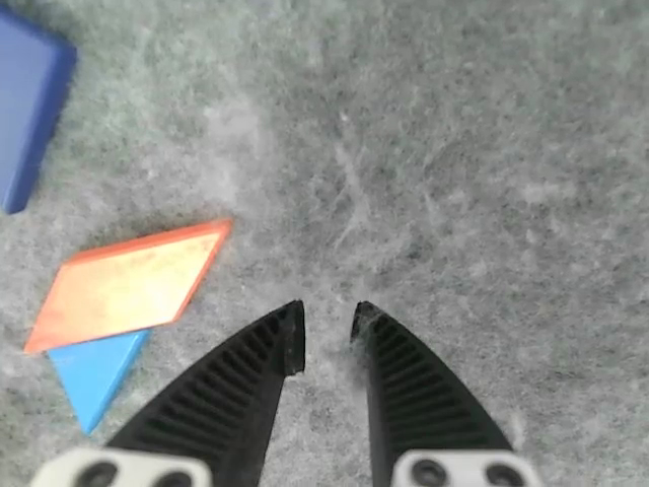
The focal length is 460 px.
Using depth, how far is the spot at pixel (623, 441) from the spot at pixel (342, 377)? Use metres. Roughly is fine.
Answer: about 0.09 metres
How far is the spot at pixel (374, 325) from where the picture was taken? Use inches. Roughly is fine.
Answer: about 5 inches
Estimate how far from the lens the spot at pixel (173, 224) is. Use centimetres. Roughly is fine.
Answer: about 13 centimetres
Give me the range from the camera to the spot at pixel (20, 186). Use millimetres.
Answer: about 122 millimetres
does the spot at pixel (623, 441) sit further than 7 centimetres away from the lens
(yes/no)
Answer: yes
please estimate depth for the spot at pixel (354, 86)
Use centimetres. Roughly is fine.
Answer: about 12 centimetres
